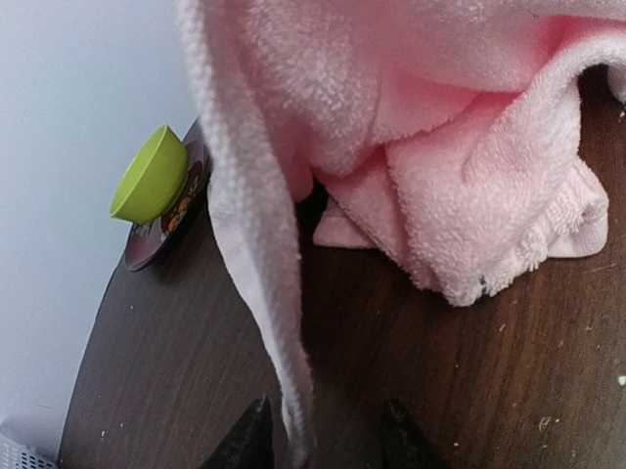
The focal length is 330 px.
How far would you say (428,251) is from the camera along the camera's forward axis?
0.097m

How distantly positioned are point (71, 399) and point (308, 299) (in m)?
0.443

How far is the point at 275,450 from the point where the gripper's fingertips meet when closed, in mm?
58

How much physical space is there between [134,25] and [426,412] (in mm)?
554

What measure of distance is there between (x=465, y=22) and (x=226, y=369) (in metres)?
0.189

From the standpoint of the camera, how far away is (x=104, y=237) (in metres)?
0.386

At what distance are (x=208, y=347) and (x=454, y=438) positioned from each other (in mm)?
151

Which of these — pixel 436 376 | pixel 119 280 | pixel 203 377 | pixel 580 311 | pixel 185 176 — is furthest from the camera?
pixel 119 280

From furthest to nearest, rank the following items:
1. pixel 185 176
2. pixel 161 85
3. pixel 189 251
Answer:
pixel 161 85 → pixel 185 176 → pixel 189 251

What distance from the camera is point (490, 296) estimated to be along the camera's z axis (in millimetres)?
104

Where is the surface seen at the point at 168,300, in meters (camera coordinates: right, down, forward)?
(-0.126, 0.046, 0.249)

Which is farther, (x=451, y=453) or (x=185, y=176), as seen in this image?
(x=185, y=176)

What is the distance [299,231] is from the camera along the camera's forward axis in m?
0.183

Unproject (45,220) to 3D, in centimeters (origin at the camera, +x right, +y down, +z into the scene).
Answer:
(-35.8, -3.1, 32.4)

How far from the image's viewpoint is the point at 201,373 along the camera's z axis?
183 millimetres

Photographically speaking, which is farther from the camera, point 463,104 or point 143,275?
point 143,275

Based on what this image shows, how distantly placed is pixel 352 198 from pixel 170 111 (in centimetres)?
41.6

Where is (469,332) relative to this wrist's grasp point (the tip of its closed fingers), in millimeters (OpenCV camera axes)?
(50, -22, 11)

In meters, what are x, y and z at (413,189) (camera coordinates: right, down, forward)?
(0.030, -0.018, 0.104)

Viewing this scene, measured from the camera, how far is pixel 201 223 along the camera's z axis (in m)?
0.269

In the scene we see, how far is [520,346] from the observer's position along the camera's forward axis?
0.297ft

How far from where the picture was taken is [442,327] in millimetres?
111

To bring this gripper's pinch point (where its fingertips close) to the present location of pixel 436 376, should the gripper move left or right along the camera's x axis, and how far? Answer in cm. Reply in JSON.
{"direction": "right", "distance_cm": 3.9}

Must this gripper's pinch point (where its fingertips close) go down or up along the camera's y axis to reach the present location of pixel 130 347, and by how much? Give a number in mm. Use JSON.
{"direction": "down", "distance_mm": 44}

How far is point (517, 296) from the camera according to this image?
0.098 m
